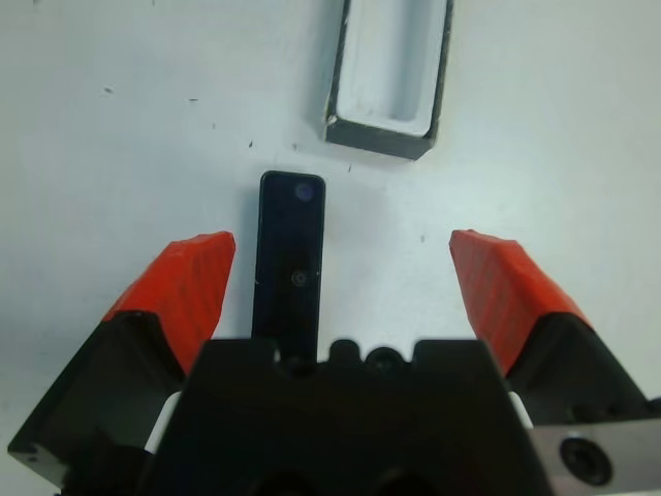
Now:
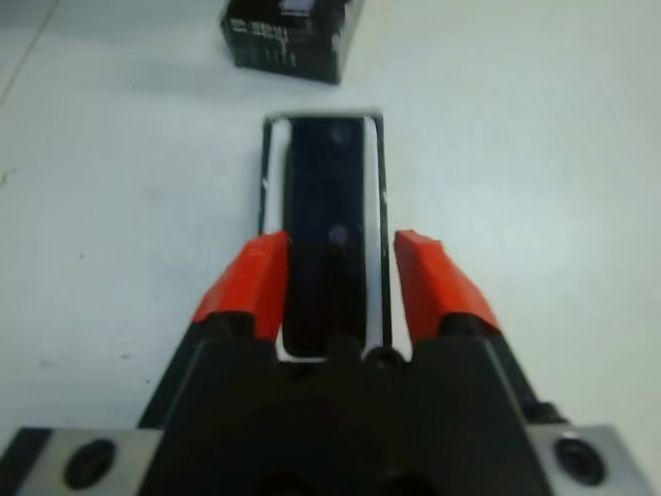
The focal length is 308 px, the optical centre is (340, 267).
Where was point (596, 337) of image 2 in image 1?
[571, 174]
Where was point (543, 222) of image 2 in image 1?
[557, 80]
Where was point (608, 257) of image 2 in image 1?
[593, 120]
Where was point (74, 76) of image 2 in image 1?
out of view
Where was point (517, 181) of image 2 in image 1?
[546, 42]
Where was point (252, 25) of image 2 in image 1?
out of view
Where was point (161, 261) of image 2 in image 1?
[237, 20]
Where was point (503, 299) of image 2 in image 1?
[516, 130]
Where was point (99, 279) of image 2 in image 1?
[172, 21]
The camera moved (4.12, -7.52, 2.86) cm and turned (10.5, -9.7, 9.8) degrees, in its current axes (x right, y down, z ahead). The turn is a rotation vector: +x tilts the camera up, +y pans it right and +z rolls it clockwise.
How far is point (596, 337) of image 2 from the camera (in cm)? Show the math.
Same point in image 1: (571, 174)
Lens distortion: small
Corrected for the turn = (571, 174) rotated by (-10.5, 9.7, -9.8) degrees = (631, 178)
Parallax in y = 178 − 337 = -159 px
Pixels from centre = 178 − 267 = -89 px
Depth = (focal length × move down − pixels from centre × move ahead) ÷ parallax = (308 × (-7.52) − (-89) × 2.86) ÷ (-159) = (-2316.16 − (-254.54)) ÷ (-159) = -2061.62 ÷ (-159) = 13.0 cm
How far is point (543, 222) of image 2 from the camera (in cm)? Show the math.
Same point in image 1: (557, 80)
Lens distortion: small
Corrected for the turn = (557, 80) rotated by (-10.5, 9.7, -9.8) degrees = (583, 94)
Parallax in y = 94 − 222 = -128 px
Pixels from centre = 94 − 267 = -173 px
Depth = (focal length × move down − pixels from centre × move ahead) ÷ parallax = (308 × (-7.52) − (-173) × 2.86) ÷ (-128) = (-2316.16 − (-494.78)) ÷ (-128) = -1821.38 ÷ (-128) = 14.2 cm
